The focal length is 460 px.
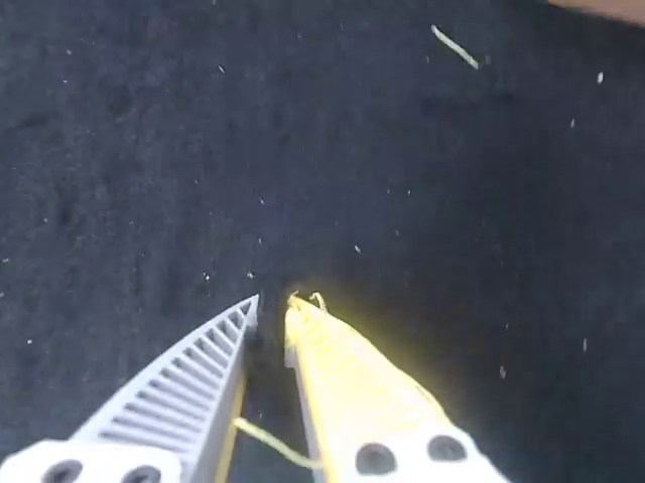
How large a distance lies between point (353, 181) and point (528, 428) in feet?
0.303

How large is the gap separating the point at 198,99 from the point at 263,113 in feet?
0.075

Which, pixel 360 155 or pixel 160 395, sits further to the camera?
pixel 360 155

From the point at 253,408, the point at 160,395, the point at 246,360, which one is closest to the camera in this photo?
the point at 160,395

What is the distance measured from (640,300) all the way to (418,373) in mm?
75

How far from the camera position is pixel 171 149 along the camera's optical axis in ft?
0.499

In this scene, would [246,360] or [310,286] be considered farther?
[310,286]

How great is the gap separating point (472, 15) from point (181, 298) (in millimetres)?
139

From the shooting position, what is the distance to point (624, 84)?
159mm

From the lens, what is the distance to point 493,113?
15.6 centimetres

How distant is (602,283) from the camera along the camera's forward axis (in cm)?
14.6

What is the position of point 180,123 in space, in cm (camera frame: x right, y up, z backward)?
(-4.4, 3.8, -15.4)

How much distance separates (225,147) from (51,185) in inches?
2.24

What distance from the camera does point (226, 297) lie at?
143 mm

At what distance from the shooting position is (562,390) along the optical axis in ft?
0.459

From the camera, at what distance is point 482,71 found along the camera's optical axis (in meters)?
0.159

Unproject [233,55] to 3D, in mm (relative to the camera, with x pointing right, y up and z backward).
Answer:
(-27, 62, -159)

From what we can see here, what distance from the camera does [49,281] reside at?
14.3cm

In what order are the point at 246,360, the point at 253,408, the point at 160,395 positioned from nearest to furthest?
the point at 160,395, the point at 246,360, the point at 253,408

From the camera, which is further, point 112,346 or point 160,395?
point 112,346

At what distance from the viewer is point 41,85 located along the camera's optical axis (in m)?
0.155

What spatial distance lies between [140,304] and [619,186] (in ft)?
0.524

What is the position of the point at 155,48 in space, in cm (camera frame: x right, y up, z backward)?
(-5.4, 6.5, -15.9)
